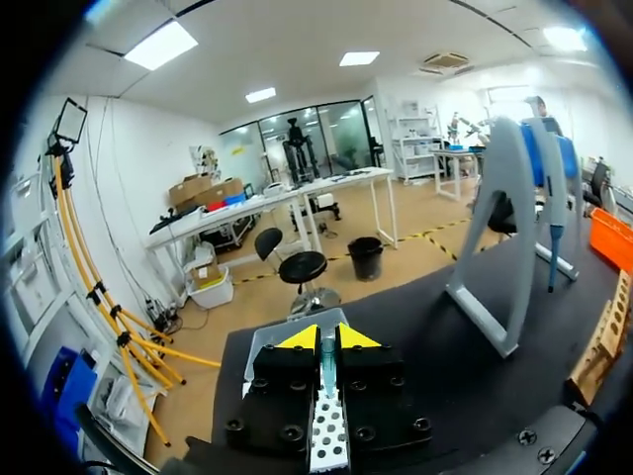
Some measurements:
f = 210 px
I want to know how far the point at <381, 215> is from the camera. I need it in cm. 278.2
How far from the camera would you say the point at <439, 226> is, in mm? 2162
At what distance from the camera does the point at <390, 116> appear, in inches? 147.0
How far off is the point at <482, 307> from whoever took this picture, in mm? 244
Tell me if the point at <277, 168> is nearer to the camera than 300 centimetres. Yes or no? no
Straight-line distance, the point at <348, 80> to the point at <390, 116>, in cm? 132.2
